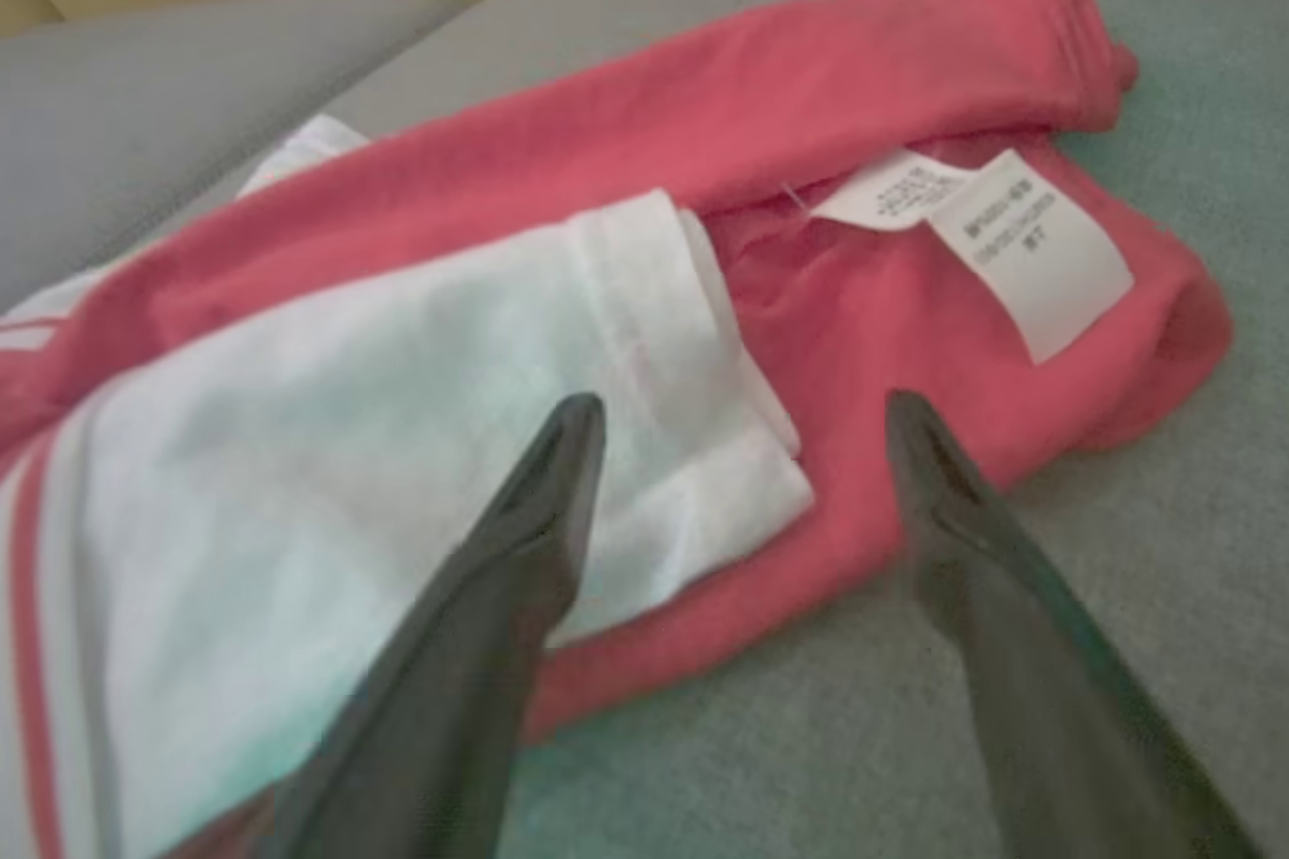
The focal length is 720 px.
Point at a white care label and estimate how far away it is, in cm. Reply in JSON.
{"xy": [1014, 226], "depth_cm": 12.2}
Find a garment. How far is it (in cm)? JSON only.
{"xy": [739, 113], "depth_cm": 16.0}
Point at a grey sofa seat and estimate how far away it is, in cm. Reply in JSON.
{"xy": [3, 153], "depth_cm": 47.0}
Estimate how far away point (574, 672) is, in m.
0.110
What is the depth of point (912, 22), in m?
0.175
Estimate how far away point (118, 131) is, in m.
0.461
